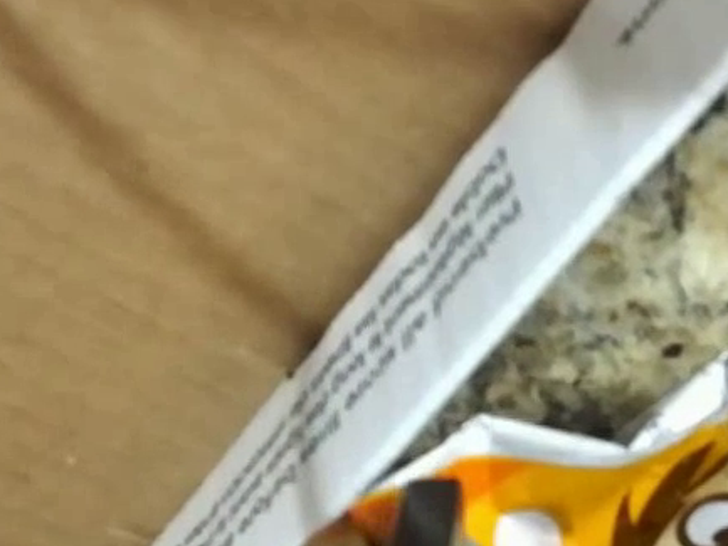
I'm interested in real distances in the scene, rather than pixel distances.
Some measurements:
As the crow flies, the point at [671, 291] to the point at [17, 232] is 0.096 m.
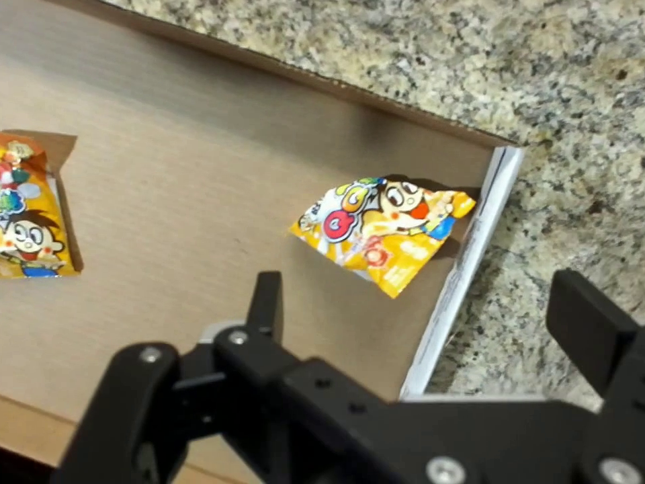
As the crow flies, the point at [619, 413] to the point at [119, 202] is 0.347 m.
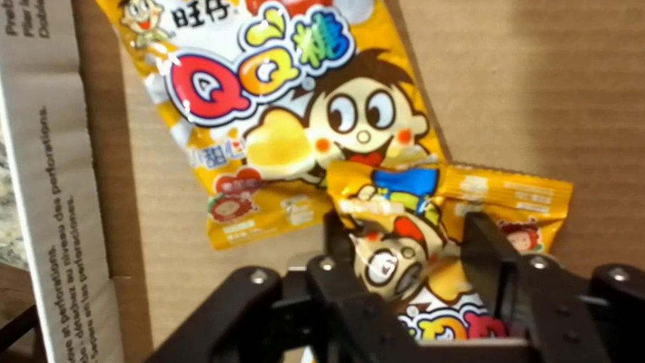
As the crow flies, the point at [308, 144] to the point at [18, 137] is 0.086 m.
